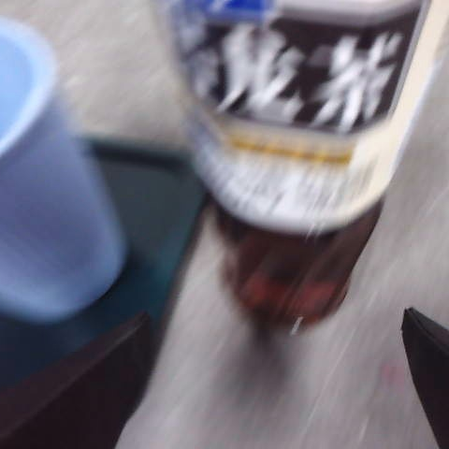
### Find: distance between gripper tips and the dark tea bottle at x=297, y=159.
About 54 millimetres from the dark tea bottle at x=297, y=159.

